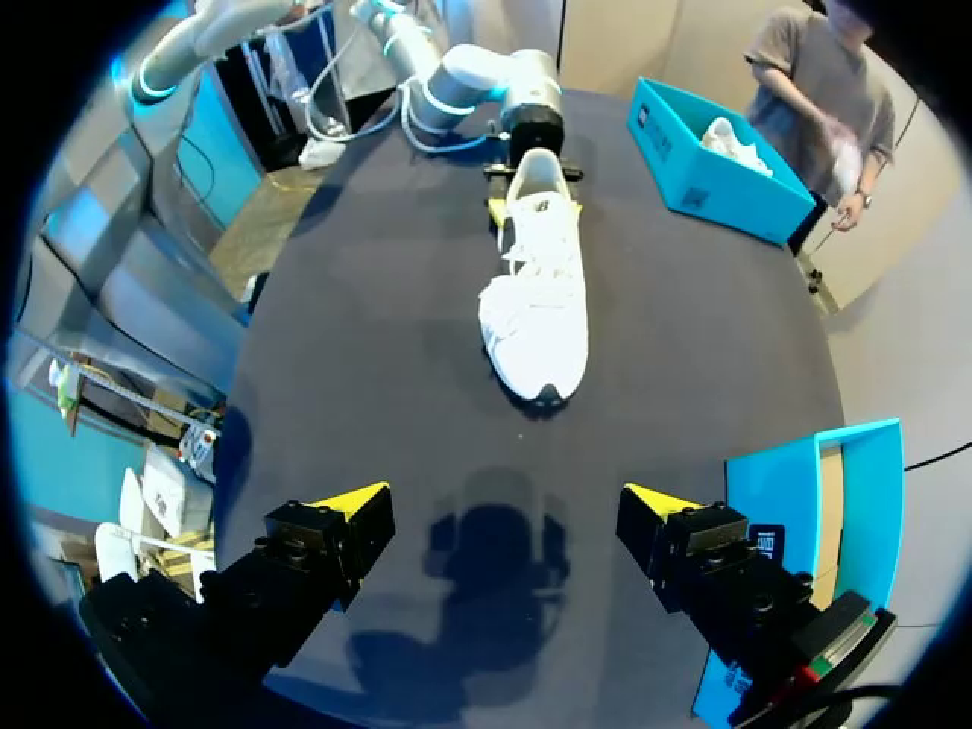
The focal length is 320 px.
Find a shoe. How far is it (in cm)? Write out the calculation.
Pixel: (535, 304)
Edges: (492, 279), (582, 275)
Size in the image = sqrt((582 - 492)**2 + (279 - 275)**2) = 90 px
Real size ~ 8.8 cm
Depth = focal length * real size / size in the image = 320 * 8.8 / 90 = 31.3 cm
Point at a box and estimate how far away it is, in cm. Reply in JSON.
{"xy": [703, 183], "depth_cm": 37.3}
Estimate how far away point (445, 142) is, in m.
0.50
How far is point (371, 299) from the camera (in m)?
0.37
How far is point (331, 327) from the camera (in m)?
0.35
